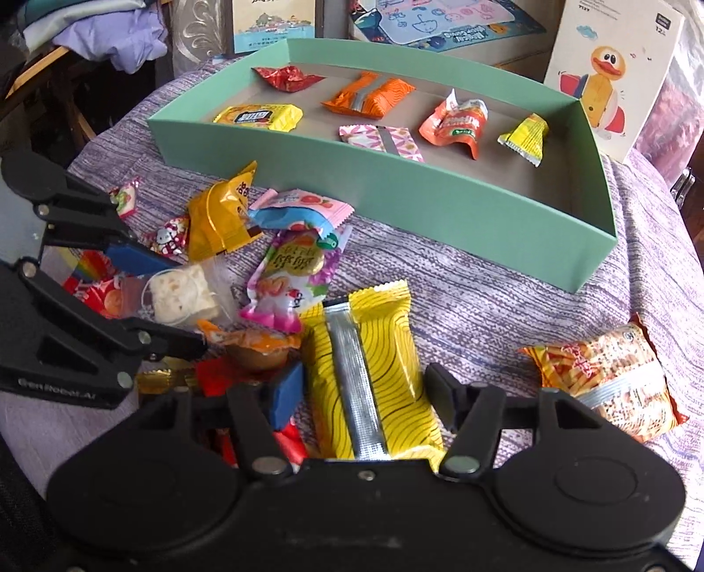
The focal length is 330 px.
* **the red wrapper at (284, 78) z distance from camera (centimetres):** 31.8
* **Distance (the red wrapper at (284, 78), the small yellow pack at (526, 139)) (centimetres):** 27.4
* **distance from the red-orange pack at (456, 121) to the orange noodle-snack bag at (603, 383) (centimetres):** 25.3
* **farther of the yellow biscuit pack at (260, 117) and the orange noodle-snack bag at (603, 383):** yellow biscuit pack
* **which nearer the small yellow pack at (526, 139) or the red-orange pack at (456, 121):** small yellow pack
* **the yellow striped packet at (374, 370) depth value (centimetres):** 13.0
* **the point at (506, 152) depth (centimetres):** 27.0
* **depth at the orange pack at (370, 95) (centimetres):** 27.7
